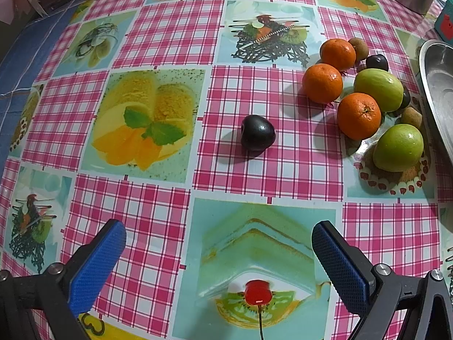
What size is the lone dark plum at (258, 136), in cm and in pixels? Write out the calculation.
Physical size: about 2.8 cm
Opposite edges: (258, 115), (258, 151)
Size in the image = 151 - 115 = 36 px
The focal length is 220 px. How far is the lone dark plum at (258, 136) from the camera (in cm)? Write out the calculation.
Distance from the camera = focal length * physical size / size in the image = 220 * 2.8 / 36 = 17.1 cm
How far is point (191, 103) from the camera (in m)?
0.205
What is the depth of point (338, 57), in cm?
17.6
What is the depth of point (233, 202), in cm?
17.1
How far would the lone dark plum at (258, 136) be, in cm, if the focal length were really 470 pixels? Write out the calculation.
Distance from the camera = focal length * physical size / size in the image = 470 * 2.8 / 36 = 36.6 cm
